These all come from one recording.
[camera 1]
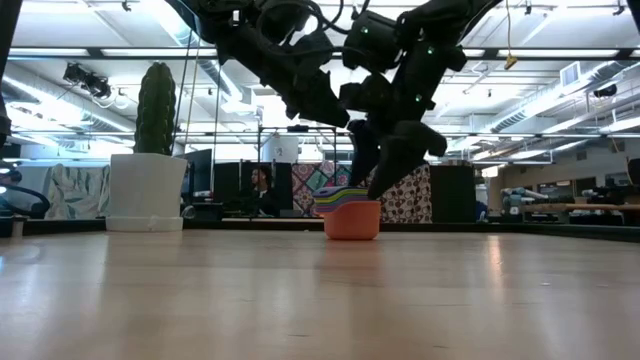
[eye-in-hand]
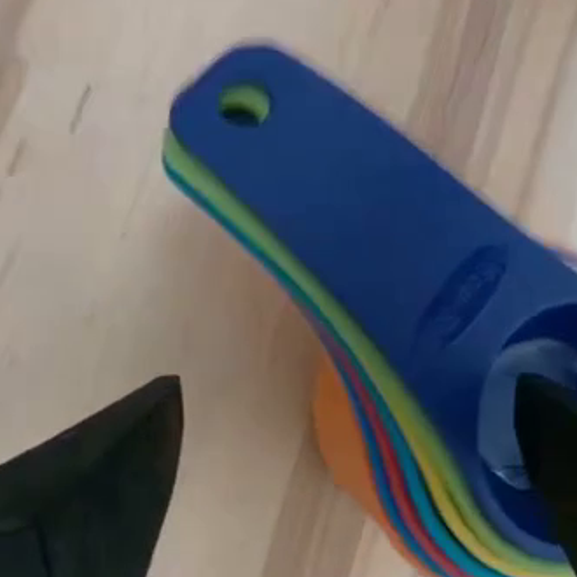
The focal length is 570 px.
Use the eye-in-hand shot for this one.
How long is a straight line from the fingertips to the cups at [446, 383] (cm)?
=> 1.8 centimeters
